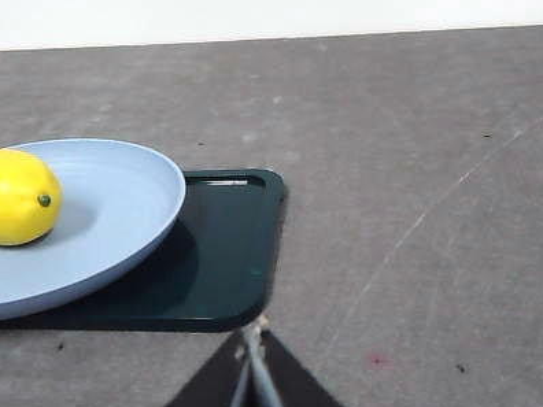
When the surface at column 512, row 192 and the surface at column 307, row 147 are compared by camera distance, the farther is the surface at column 307, row 147.
As far as I can tell, the surface at column 36, row 303 is 302mm from the camera.
Relative to the camera, the surface at column 409, row 14 sits at a depth of 720mm.
The Euclidean distance from the surface at column 307, row 147 to the surface at column 512, row 192 measures 155mm.
The distance of the surface at column 316, row 221 from the surface at column 36, row 303 is about 177mm.
